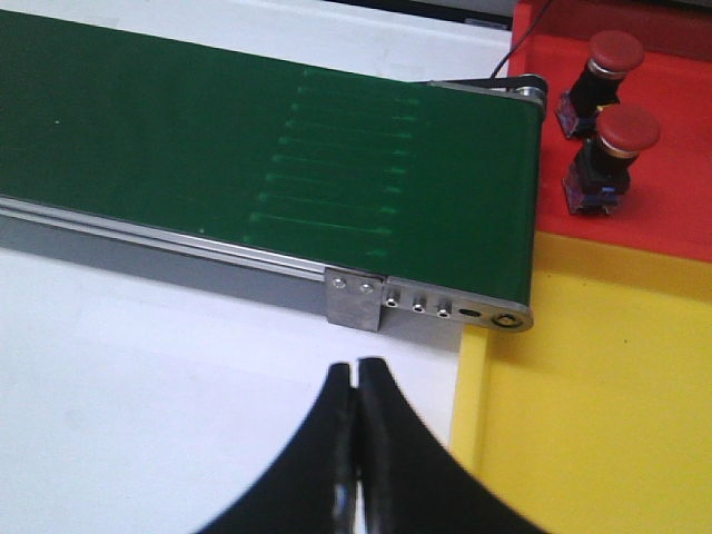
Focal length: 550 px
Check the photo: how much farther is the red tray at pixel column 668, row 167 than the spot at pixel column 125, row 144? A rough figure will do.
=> The red tray at pixel column 668, row 167 sits 9 cm further back.
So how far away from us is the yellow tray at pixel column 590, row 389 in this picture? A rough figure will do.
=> The depth is 33 cm.
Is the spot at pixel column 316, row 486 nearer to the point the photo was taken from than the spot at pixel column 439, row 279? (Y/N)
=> Y.
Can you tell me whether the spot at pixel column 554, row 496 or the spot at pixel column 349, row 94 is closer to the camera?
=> The spot at pixel column 554, row 496 is nearer.
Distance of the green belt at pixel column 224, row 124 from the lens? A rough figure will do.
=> Looks like 35 cm.
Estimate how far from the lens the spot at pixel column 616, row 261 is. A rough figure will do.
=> Around 36 cm.
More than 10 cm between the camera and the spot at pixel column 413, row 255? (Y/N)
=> Y.
